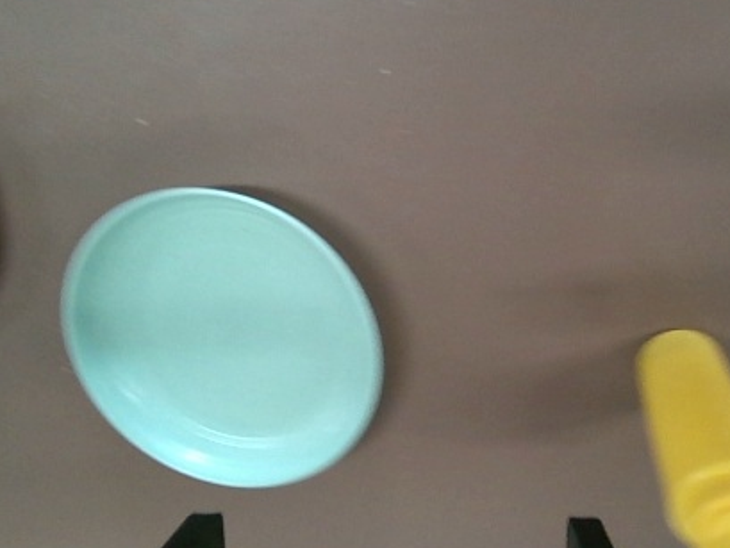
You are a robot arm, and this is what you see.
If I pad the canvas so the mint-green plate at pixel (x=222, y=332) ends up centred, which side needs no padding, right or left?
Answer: right
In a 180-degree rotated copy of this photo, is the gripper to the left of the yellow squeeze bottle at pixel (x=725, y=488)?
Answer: no
